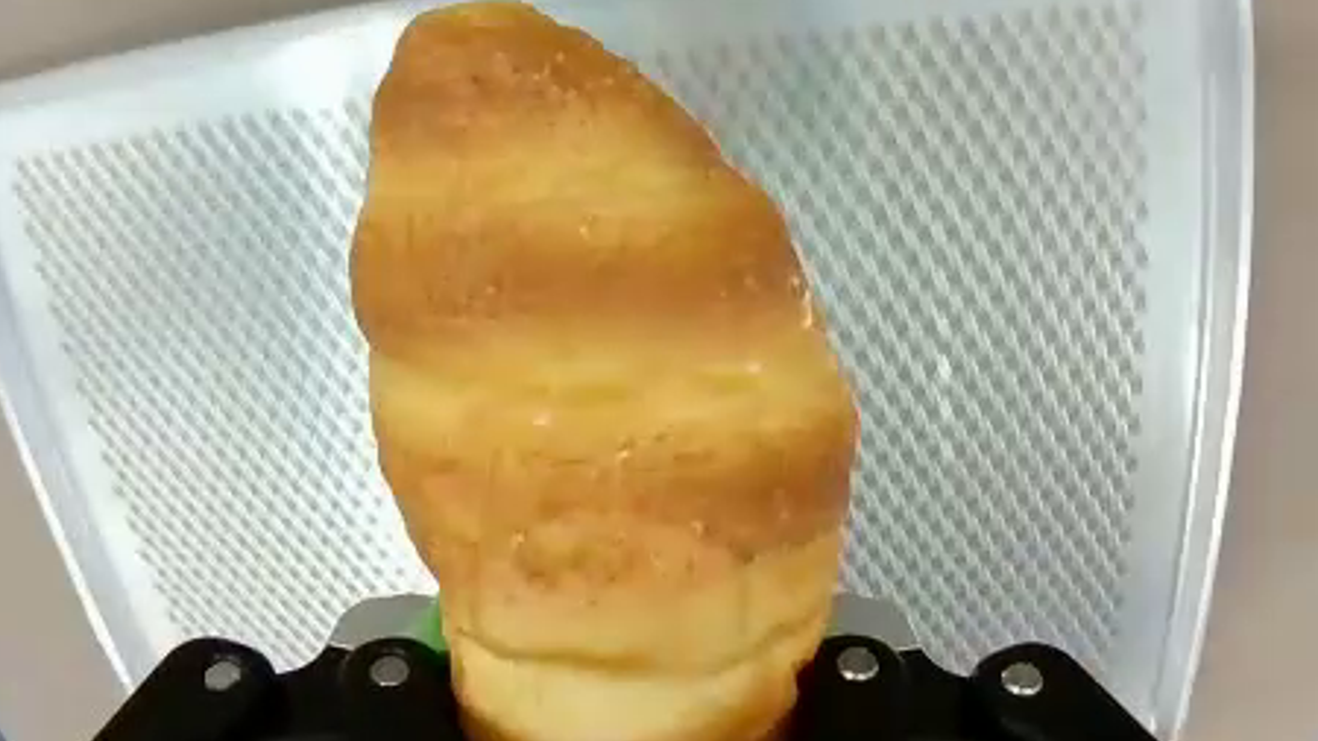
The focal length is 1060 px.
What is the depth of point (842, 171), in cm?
28.6
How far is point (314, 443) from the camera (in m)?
0.329
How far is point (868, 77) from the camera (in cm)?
27.7
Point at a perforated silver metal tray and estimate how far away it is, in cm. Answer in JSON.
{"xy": [988, 112], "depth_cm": 27.7}
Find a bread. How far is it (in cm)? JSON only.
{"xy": [616, 417], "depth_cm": 9.4}
